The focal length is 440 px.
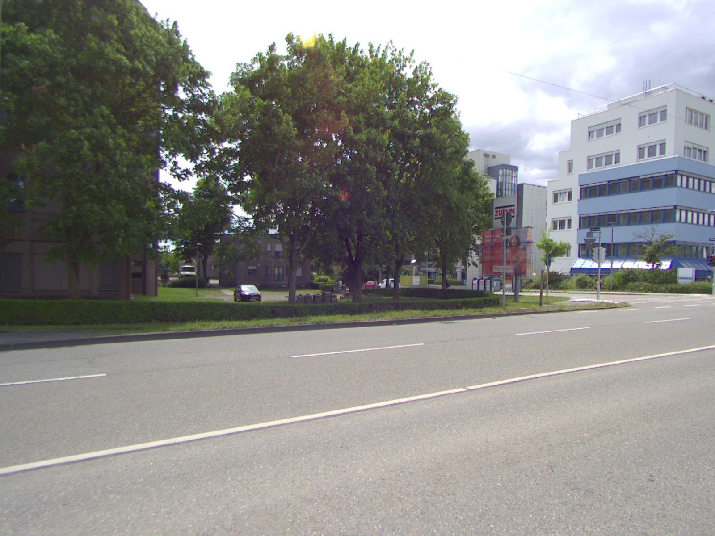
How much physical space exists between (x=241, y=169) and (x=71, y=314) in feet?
25.2

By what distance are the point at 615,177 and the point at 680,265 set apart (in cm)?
1706

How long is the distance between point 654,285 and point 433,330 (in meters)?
37.8

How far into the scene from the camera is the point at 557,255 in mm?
60705

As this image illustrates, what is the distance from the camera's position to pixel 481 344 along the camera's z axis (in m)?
8.98

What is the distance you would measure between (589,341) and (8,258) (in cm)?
2409

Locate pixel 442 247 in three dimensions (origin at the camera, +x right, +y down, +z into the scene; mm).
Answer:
(6357, -1501, 33159)

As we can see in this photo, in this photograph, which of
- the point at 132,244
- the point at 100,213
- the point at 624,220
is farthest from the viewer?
the point at 624,220

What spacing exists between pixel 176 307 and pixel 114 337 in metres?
6.47

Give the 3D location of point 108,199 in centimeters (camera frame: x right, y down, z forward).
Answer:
(-718, -190, 1265)

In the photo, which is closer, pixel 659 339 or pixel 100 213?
pixel 659 339

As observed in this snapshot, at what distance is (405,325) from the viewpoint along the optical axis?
11.9m

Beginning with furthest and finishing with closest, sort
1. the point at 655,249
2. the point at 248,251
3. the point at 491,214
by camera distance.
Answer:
1. the point at 655,249
2. the point at 491,214
3. the point at 248,251

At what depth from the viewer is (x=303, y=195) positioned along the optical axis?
1702cm

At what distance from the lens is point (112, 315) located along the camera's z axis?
14764mm

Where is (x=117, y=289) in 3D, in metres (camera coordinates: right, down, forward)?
(-12.23, 1.03, 22.37)

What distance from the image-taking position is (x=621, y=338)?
9.85 meters

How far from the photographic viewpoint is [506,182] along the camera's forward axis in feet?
257

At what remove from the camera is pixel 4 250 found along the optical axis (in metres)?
20.4

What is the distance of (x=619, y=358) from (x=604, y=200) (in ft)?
178

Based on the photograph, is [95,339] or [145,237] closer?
[95,339]

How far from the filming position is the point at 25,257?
20.7 m

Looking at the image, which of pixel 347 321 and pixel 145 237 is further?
pixel 145 237
